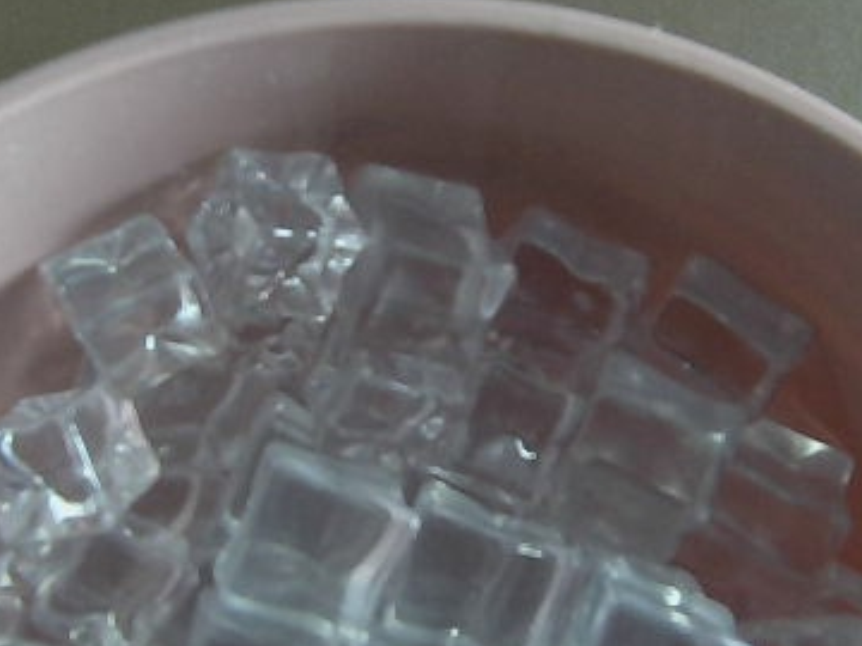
The physical width of the ice at 128,290 comes out to 2 cm.
